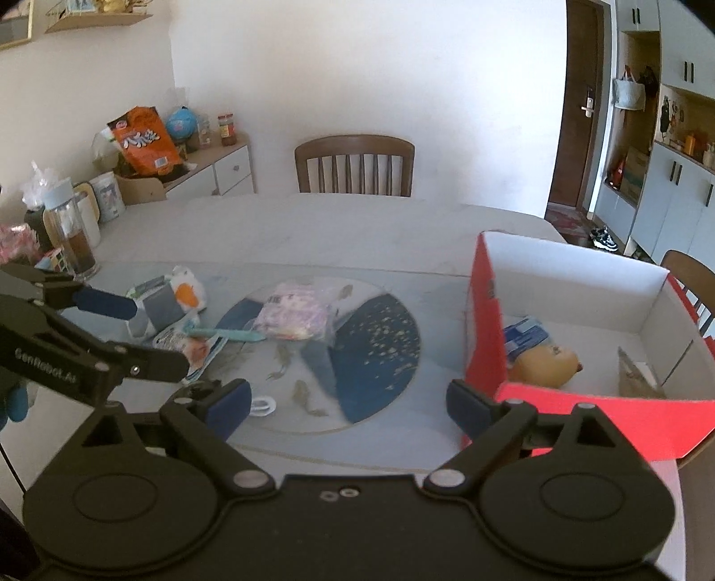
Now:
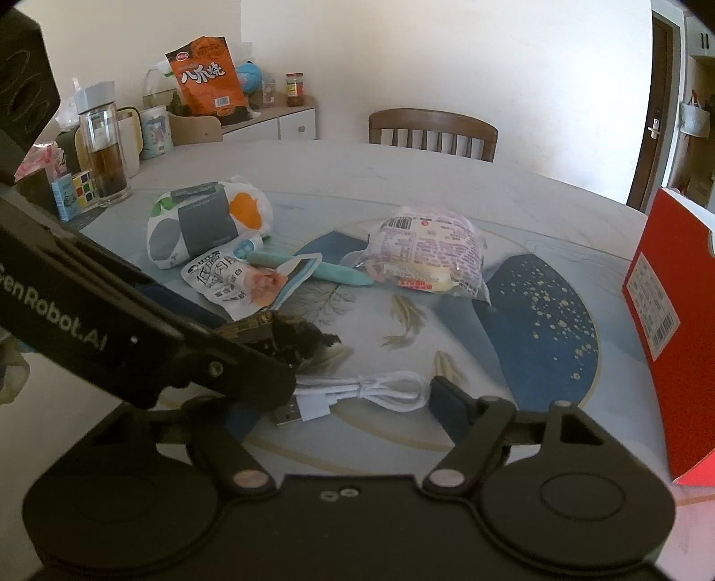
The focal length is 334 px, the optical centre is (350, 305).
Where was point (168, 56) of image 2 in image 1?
[109, 125]
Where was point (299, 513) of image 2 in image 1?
on the gripper
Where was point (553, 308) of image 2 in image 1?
[389, 338]
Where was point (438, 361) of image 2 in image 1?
[297, 386]
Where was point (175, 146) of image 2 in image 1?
[126, 207]
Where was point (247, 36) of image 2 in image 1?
[180, 82]
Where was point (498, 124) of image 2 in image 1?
[415, 139]
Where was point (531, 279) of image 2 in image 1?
[378, 317]
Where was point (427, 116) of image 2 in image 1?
[347, 141]
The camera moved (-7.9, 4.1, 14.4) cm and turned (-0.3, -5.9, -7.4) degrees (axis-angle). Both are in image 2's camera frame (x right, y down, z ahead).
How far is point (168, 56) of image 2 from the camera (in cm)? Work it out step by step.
Same point in image 1: (109, 125)
Lens distortion: too large to triangulate
Estimated depth ≈ 58.3 cm
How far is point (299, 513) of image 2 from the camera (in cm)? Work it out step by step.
Same point in image 1: it moves with the camera, so can't triangulate
Estimated depth ≈ 4.7 cm
